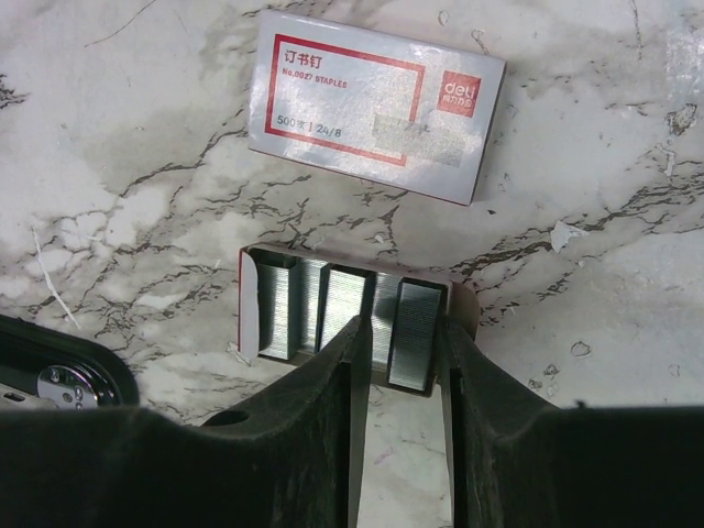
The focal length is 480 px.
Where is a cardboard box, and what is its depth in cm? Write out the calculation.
Position in the image: (374, 101)
Edges: (253, 75), (486, 133)
Size in the image = √((486 - 253)² + (133 - 75)²) = 240 px
Real size ≈ 6.7 cm
Depth = focal length × real size / size in the image = 480 × 6.7 / 240 = 13.4 cm
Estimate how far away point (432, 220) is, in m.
0.147
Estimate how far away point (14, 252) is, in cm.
18.6
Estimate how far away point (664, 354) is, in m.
0.145
